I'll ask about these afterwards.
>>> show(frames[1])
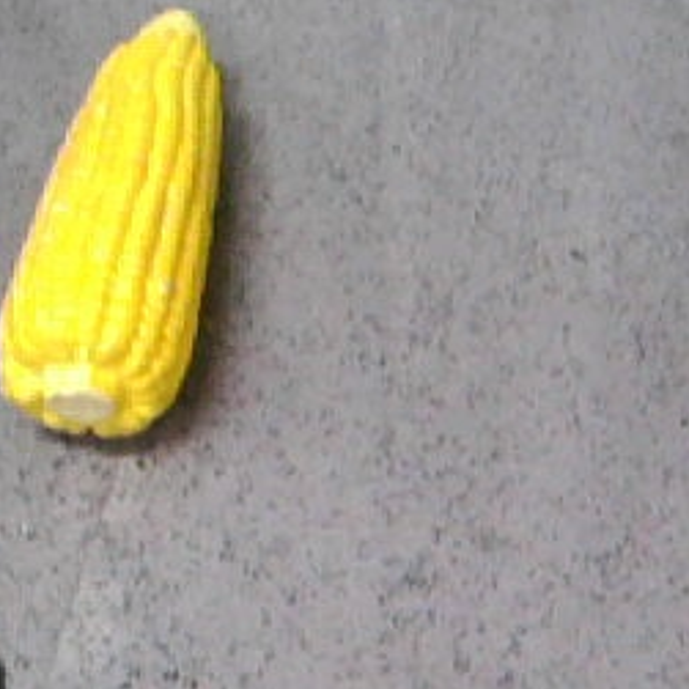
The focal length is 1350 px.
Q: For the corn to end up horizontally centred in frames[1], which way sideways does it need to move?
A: Right
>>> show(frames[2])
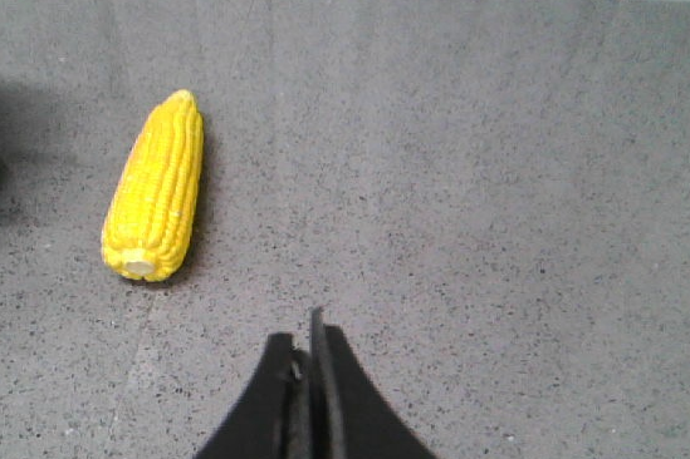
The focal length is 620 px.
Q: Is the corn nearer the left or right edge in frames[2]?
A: Left
